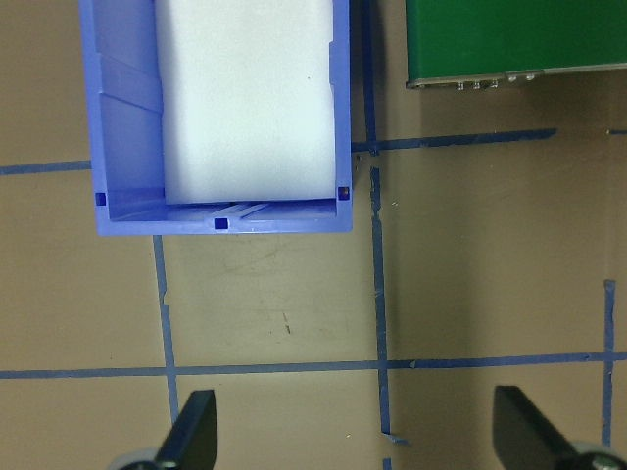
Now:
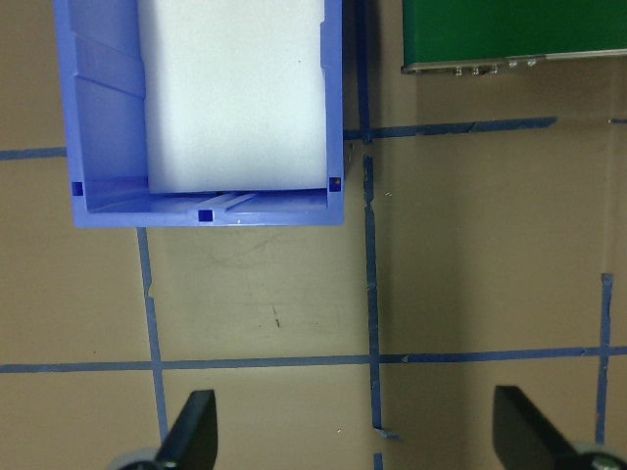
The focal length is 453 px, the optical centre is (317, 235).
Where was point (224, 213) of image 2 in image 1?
[239, 222]
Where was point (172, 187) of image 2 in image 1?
[188, 198]
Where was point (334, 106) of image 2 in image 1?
[342, 119]
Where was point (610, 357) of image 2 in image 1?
[615, 363]
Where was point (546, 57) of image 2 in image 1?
[544, 71]
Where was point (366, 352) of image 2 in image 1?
[375, 358]
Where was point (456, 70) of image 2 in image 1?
[458, 85]
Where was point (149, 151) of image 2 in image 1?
[166, 164]
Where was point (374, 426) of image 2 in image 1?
[383, 431]
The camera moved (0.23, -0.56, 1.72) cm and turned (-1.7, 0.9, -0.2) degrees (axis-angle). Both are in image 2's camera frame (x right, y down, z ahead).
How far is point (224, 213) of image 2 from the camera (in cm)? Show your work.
Match in image 1: (239, 222)
Lens distortion: small
Without the rotation = (239, 222) rotated by (1.7, -0.9, 0.2) degrees = (232, 208)
Parallax in x = 232 - 224 = 8 px, too small to triangulate
Depth by eye ≈ 33.0 cm
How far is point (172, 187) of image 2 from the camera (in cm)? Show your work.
Match in image 1: (188, 198)
Lens distortion: small
Without the rotation = (188, 198) rotated by (1.7, -0.9, 0.2) degrees = (180, 184)
Parallax in x = 180 - 172 = 8 px, too small to triangulate
Depth by eye ≈ 44.0 cm
